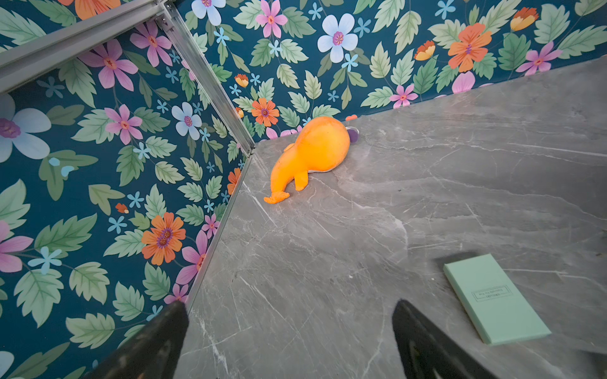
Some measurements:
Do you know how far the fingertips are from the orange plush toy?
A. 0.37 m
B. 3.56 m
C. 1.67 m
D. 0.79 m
A
